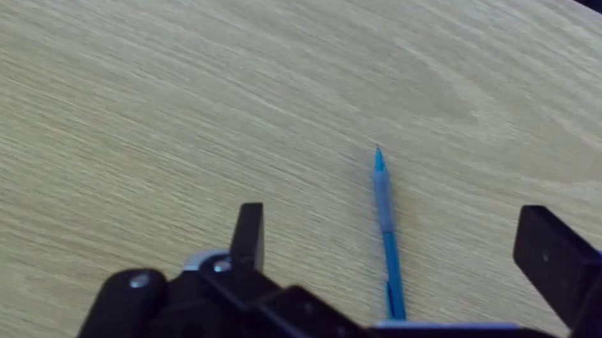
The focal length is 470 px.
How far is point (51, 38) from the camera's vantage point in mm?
282

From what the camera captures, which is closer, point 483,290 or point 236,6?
point 236,6

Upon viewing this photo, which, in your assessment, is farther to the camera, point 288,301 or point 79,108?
point 79,108

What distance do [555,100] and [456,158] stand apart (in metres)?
0.072

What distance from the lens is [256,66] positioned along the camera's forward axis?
28.6 centimetres

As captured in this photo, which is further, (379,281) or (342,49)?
(379,281)

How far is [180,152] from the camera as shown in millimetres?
293

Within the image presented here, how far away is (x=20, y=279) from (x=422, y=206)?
264mm

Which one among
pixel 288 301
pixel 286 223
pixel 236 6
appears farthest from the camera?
pixel 286 223

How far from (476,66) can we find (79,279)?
0.287 meters

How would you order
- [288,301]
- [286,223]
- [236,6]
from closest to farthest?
[288,301], [236,6], [286,223]

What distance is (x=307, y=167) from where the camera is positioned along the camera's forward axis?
0.297 m

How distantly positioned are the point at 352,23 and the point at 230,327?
0.714ft

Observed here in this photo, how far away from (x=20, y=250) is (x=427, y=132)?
27.0cm

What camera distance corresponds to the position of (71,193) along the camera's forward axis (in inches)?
11.64

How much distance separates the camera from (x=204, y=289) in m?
0.111

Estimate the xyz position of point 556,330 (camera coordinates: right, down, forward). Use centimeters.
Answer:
(17.5, 11.1, 31.9)

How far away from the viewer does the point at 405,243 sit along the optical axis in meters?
0.306

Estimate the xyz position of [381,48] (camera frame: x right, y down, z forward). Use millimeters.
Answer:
(50, -75, 287)

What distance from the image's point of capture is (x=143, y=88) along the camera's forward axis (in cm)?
28.7

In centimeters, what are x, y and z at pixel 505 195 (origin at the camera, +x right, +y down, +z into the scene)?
(13.4, 1.7, 30.3)

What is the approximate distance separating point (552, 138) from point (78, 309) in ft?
1.069

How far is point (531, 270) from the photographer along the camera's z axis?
151 millimetres
